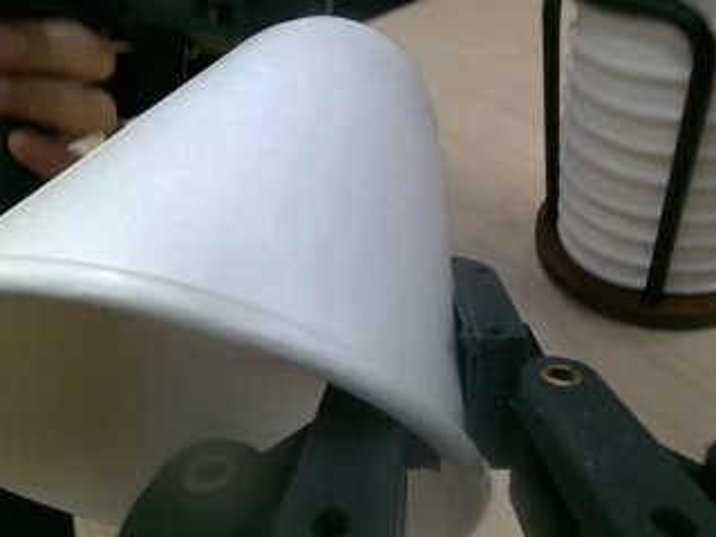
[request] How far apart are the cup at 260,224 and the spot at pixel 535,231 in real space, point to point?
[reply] Around 201 mm.
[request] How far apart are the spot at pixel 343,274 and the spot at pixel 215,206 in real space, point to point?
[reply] Around 19 mm.
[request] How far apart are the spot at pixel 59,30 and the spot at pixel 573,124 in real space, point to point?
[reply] Around 184 mm.
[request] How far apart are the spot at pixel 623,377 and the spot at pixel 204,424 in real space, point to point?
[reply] Around 154 mm.
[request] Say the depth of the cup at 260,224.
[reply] Around 66 mm.
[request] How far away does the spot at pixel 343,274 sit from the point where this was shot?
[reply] Around 68 mm.
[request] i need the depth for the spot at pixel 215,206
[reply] Around 65 mm.
